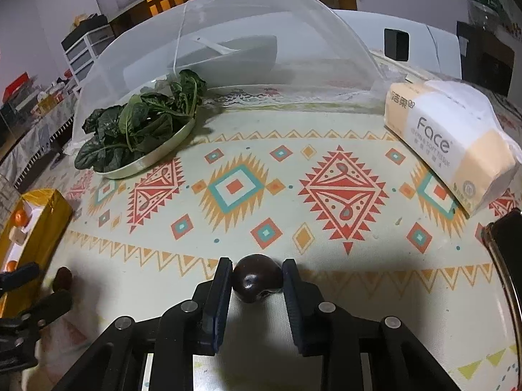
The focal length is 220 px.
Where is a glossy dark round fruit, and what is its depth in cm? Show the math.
Location: (256, 278)
Opposite edges: (246, 256), (266, 297)
Size in pixels = √((266 − 246)² + (297 − 256)²) = 46 px
Physical size ≈ 2.6 cm
Depth = focal length × physical size / size in pixels = 220 × 2.6 / 46 = 12.4 cm
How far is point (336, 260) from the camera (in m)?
0.13
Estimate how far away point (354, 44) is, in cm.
19.1
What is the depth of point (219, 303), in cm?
7.9
